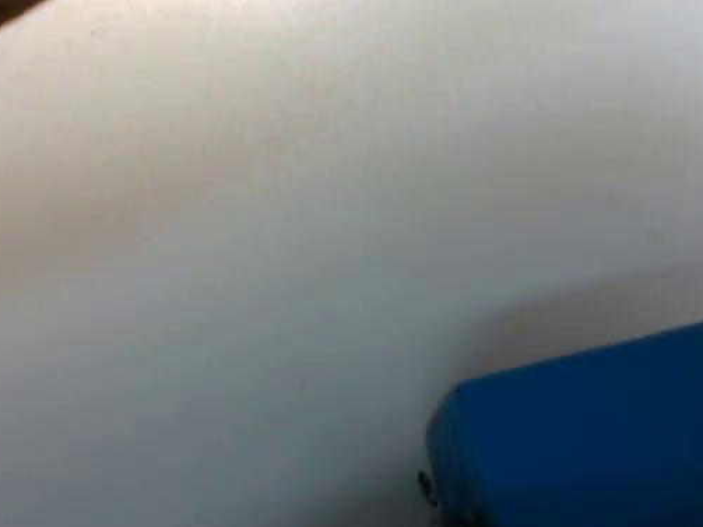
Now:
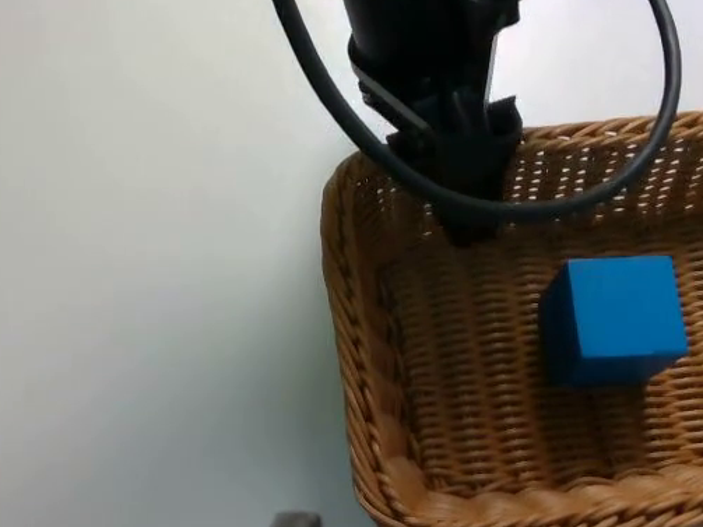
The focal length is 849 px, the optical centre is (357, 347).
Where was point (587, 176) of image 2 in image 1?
out of view
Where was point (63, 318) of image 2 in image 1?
out of view
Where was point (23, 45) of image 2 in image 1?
out of view
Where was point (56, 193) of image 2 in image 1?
out of view
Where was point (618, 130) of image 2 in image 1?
out of view
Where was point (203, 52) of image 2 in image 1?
out of view
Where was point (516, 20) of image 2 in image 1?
out of view
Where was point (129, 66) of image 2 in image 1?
out of view
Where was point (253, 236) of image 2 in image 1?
out of view
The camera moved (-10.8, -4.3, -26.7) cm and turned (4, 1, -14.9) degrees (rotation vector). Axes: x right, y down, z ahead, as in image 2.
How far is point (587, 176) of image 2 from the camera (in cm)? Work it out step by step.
In image 1: out of view, so can't triangulate
Estimated depth ≈ 44.1 cm
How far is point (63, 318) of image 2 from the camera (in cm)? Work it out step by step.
In image 1: out of view, so can't triangulate
Estimated depth ≈ 44.3 cm
